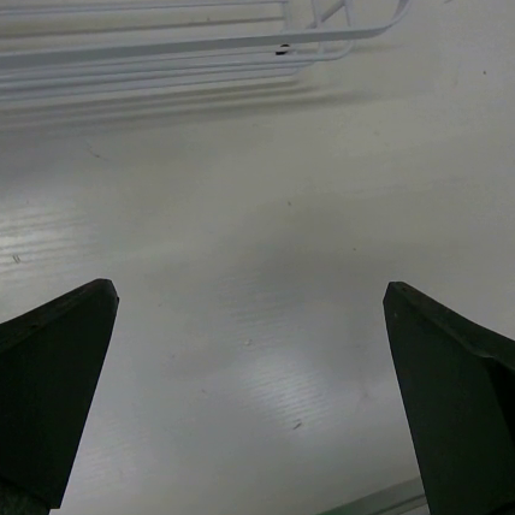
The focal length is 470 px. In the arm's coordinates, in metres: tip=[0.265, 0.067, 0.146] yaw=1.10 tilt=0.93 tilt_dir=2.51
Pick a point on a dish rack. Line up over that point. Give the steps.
Dish rack: pixel (17, 23)
Going straight down, the gripper lands at: (209, 271)
Error right in the picture ≈ -0.108 m
Error up in the picture ≈ 0.138 m
Picture right, in the arm's axes = (cos(yaw), sin(yaw)) = (cos(1.10), sin(1.10)) = (0.454, 0.891)
Picture up, in the arm's axes = (-sin(yaw), cos(yaw)) = (-0.891, 0.454)
Move = error right × picture right + error up × picture up = -0.108 × (0.454, 0.891) + 0.138 × (-0.891, 0.454) = (-0.172, -0.034) m
New position = tip + move = (0.265, 0.067) + (-0.172, -0.034) = (0.093, 0.033) m
Distance to move = √((-0.172)² + (-0.034)²) = 0.175 m
Lined up before moving (within 0.02 m)? 0.175 ≥ 0.02, so no
